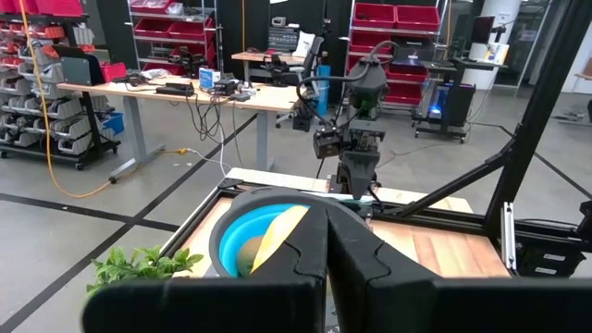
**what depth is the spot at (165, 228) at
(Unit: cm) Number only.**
209.0

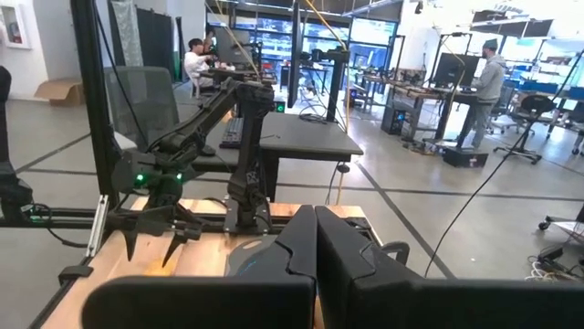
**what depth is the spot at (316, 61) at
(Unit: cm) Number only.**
136.5

